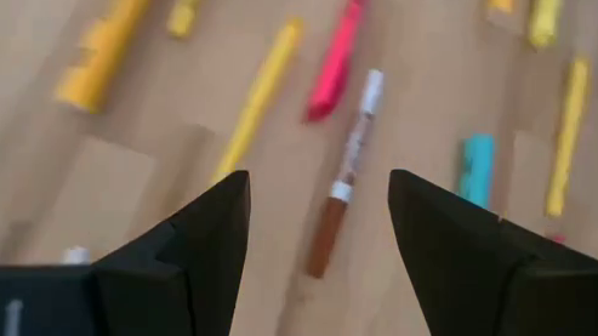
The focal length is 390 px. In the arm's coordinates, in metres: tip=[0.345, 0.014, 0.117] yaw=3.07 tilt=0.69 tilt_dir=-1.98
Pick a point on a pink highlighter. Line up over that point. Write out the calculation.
Pink highlighter: at (330, 83)
Where the gripper would land: (248, 216)
Error right in the image ≈ 0.048 m
Error up in the image ≈ 0.083 m
Image right, in the arm's axes = (cos(yaw), sin(yaw)) = (cos(3.07), sin(3.07)) = (-0.997, 0.072)
Image up, in the arm's axes = (-sin(yaw), cos(yaw)) = (-0.072, -0.997)
Move = error right × image right + error up × image up = 0.048 × (-0.997, 0.072) + 0.083 × (-0.072, -0.997) = (-0.054, -0.079) m
New position = tip + move = (0.345, 0.014) + (-0.054, -0.079) = (0.291, -0.065) m
Length of the move = √((-0.054)² + (-0.079)²) = 0.096 m
Lined up already (within 0.02 m)? 0.096 ≥ 0.02, so no
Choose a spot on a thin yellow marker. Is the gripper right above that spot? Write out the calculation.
Thin yellow marker: at (579, 70)
Where the gripper would land: (248, 216)
Error right in the image ≈ 0.261 m
Error up in the image ≈ 0.114 m
Image right, in the arm's axes = (cos(yaw), sin(yaw)) = (cos(3.07), sin(3.07)) = (-0.997, 0.072)
Image up, in the arm's axes = (-sin(yaw), cos(yaw)) = (-0.072, -0.997)
Move = error right × image right + error up × image up = 0.261 × (-0.997, 0.072) + 0.114 × (-0.072, -0.997) = (-0.268, -0.095) m
New position = tip + move = (0.345, 0.014) + (-0.268, -0.095) = (0.077, -0.081) m
Length of the move = √((-0.268)² + (-0.095)²) = 0.284 m
Lined up (within 0.02 m)? 0.284 ≥ 0.02, so no
